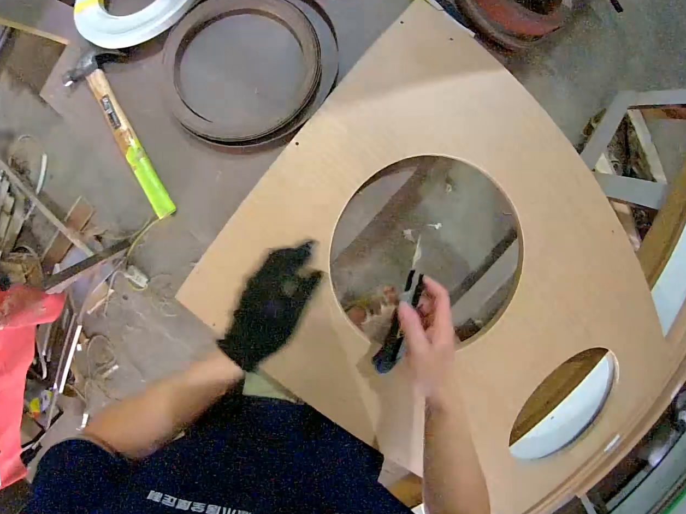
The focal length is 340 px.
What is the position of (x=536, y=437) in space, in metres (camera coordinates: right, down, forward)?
(0.435, 0.375, 0.559)

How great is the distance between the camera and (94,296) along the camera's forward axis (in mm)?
1214

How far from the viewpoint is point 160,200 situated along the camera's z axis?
0.435m

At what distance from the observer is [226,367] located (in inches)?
13.16

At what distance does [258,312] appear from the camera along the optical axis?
373 millimetres

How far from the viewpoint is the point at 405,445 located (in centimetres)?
54.5

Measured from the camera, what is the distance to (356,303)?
1.301 metres

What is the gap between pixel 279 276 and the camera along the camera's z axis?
1.241 ft

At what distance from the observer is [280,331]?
37.4cm

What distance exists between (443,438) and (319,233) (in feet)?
1.078

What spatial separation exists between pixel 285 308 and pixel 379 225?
2.958 ft

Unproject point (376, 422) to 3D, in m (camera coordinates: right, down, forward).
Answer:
(0.067, 0.282, 0.531)

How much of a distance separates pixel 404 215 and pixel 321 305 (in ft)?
2.834

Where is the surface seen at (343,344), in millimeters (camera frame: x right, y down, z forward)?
(3, 130, 491)

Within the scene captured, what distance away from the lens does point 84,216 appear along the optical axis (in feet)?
3.645
